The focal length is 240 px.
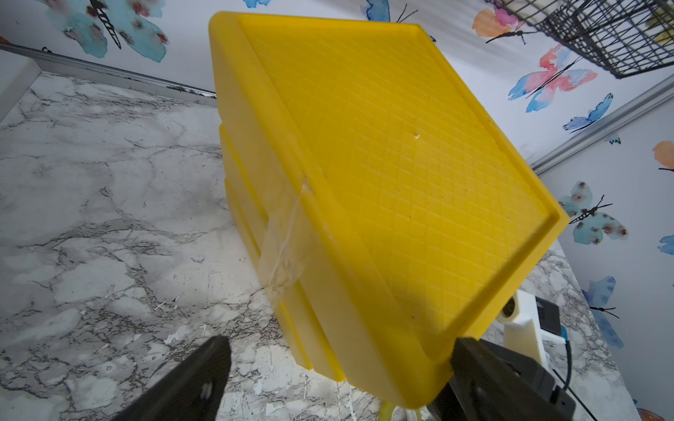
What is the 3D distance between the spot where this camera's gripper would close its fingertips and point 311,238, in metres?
0.044

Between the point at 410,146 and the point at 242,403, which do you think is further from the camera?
the point at 242,403

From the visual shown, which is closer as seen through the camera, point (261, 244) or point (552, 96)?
point (261, 244)

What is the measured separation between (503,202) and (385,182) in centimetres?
8.8

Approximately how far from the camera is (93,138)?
29.1cm

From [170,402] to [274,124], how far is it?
9.9 cm

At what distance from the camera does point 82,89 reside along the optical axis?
1.018 feet

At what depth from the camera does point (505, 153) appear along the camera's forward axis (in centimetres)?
18.1

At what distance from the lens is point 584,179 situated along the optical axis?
1.826 ft

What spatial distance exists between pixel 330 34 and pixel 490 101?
0.443 metres

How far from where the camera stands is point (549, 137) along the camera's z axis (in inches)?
22.31

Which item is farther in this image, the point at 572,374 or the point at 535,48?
the point at 572,374

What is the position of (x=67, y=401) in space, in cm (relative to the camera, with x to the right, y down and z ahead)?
(-23.3, 14.9, 20.1)

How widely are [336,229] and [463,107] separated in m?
0.157

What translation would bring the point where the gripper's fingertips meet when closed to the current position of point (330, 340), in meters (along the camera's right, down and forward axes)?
(-0.005, 0.015, 0.037)

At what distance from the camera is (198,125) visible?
349mm

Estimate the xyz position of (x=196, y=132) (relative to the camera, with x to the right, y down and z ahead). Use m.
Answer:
(-0.209, -0.113, 0.344)

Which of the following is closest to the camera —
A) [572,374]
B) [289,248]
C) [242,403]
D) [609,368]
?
[289,248]

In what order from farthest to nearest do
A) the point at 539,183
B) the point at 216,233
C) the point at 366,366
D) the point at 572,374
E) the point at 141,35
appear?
the point at 572,374 > the point at 141,35 > the point at 216,233 > the point at 539,183 > the point at 366,366

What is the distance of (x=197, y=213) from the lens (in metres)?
0.298

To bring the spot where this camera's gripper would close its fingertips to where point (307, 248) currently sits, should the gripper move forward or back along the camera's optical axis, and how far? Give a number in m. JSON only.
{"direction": "forward", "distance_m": 0.019}

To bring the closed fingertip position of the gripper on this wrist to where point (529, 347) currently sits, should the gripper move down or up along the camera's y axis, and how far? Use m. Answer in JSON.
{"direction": "down", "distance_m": 0.057}

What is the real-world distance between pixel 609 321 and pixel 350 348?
72.8 centimetres

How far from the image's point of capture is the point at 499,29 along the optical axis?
35.6cm

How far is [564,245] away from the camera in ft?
1.933

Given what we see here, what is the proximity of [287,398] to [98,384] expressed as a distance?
6.74 inches

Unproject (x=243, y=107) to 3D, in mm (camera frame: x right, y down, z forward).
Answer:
(-49, -51, 120)
